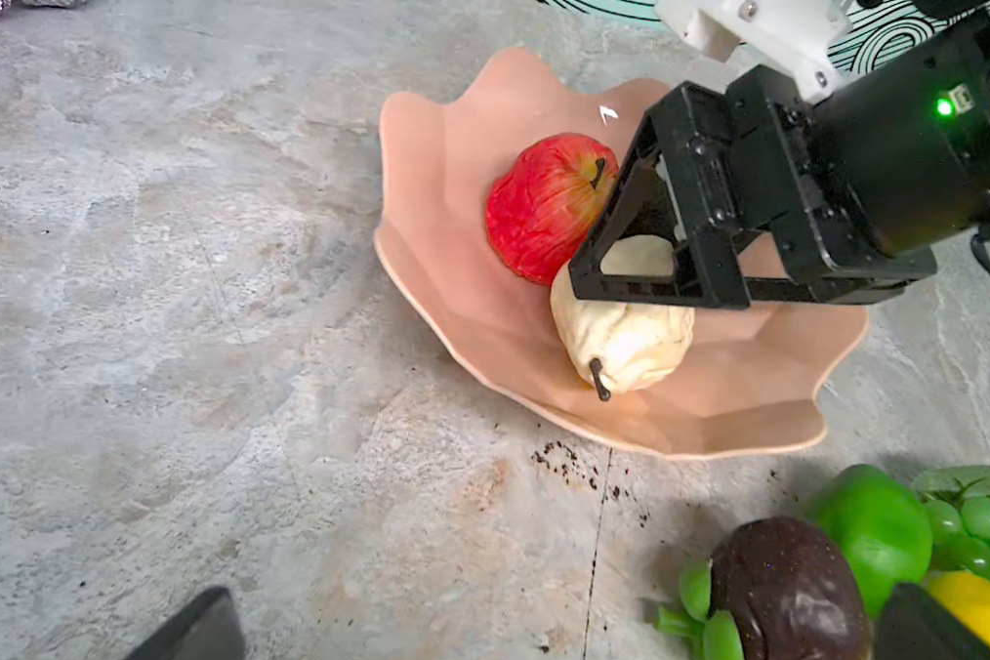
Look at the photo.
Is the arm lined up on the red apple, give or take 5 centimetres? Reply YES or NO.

YES

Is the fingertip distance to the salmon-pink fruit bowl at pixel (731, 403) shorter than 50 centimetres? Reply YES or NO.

YES

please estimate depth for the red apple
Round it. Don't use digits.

thirty-one centimetres

